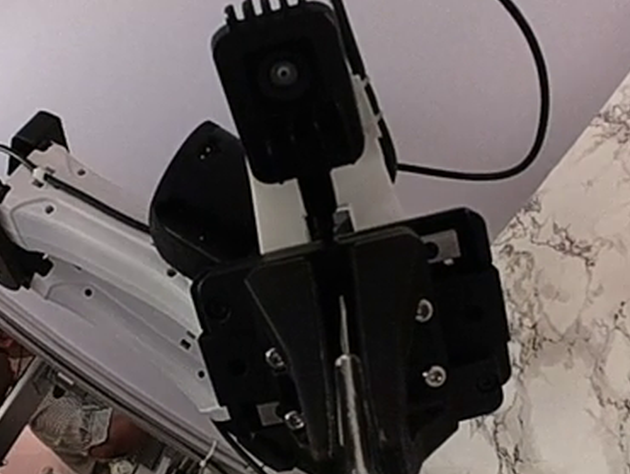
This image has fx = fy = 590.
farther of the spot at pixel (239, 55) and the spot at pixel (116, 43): The spot at pixel (116, 43)
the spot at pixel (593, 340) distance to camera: 358 mm
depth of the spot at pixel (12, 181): 350 mm
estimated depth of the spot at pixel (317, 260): 178 mm
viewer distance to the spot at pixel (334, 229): 196 mm
